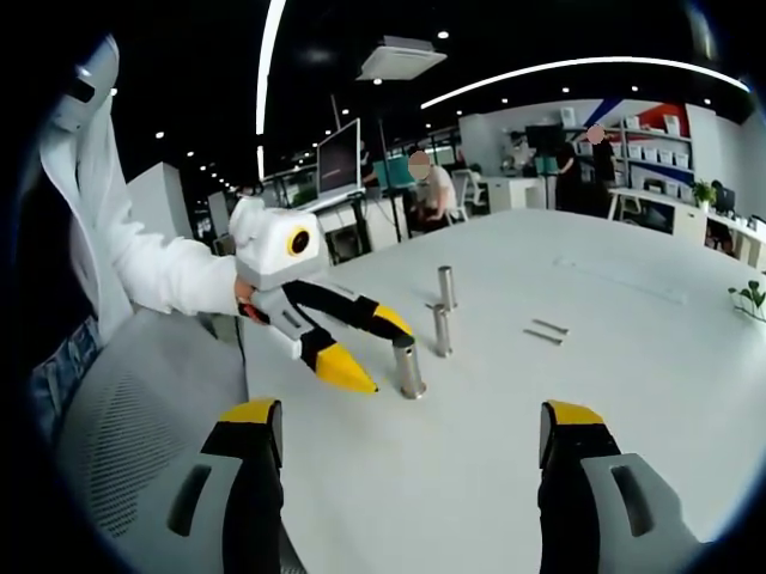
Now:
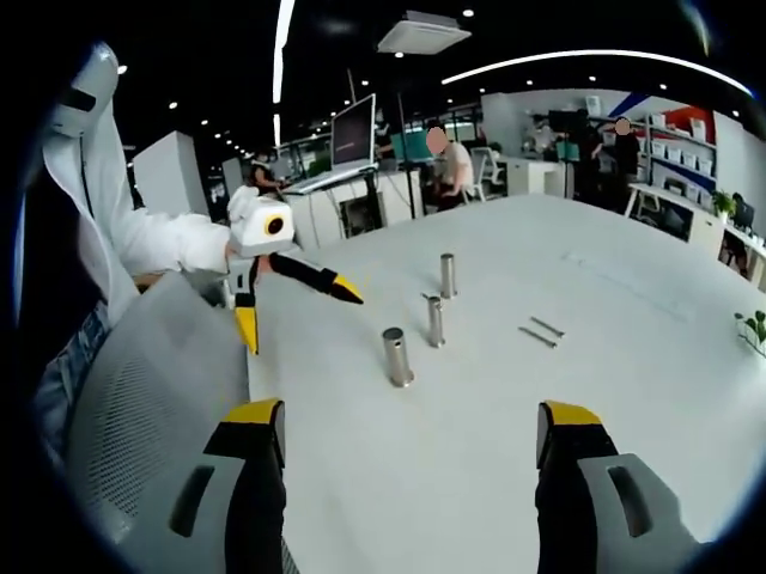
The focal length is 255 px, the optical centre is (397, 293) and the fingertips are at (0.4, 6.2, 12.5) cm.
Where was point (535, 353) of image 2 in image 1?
[541, 352]
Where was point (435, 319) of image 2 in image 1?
[441, 329]
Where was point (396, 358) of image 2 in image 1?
[407, 367]
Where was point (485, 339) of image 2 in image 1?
[491, 344]
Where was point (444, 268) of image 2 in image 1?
[443, 280]
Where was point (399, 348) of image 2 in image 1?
[410, 356]
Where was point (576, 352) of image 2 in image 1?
[580, 346]
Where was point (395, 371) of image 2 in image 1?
[406, 381]
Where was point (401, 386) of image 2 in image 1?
[413, 398]
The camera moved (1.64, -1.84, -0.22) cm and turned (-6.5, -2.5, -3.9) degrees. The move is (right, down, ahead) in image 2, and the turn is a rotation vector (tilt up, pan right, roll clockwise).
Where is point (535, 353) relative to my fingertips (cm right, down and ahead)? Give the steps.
Same point in image 1: (541, 352)
Lens distortion: too large to triangulate
Estimated depth ≈ 25.1 cm
Right of the camera ≈ 15.5 cm
Down from the camera ≈ 6.8 cm
From the fingertips = (right, down, depth) − fingertips = (15.5, 6.8, 25.1) − (0.4, 6.2, 12.5) = (15.1, 0.6, 12.6) cm
Between the fingers? no
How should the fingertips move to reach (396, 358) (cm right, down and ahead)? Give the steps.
Same point in image 1: (407, 367)
Lens distortion: small
With the camera's turn undone = (407, 367) rotated by (6.5, 2.5, 3.9) degrees = (414, 338)
Parallax in y = 338 − 358 = -20 px
Pixels from centre = 338 − 293 = 45 px
Depth = (focal length × move down − pixels from centre × move ahead) ÷ parallax = (255 × (-1.84) − 45 × (-0.22)) ÷ (-20) = (-469.2 − (-9.9)) ÷ (-20) = -459.3 ÷ (-20) = 23.0 cm
Right of the camera ≈ -0.1 cm
Down from the camera ≈ 6.0 cm
From the fingertips = (right, down, depth) − fingertips = (-0.1, 6.0, 23.0) − (0.4, 6.2, 12.5) = (-0.5, -0.2, 10.5) cm
Between the fingers? no
